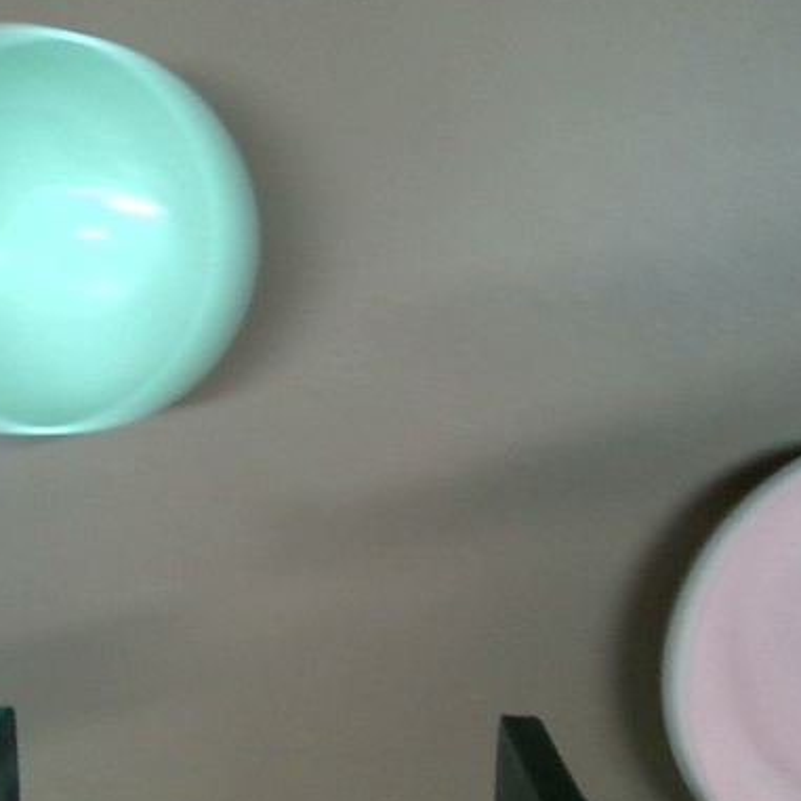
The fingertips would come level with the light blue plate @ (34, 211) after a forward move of 16.1 centimetres.
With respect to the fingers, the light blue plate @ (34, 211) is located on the left.
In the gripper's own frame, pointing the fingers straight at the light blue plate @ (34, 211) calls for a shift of 9.6 centimetres to the left and 14.1 centimetres up.
